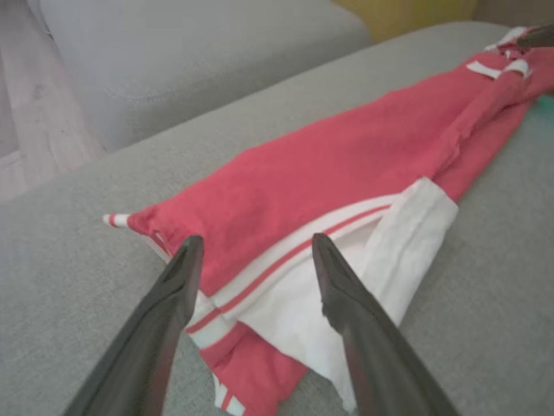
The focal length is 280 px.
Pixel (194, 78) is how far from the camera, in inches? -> 17
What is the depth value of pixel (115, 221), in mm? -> 140
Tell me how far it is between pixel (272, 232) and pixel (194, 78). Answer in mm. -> 368
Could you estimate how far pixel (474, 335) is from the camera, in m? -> 0.16
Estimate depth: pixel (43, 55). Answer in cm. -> 127
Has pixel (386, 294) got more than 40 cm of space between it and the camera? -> nope
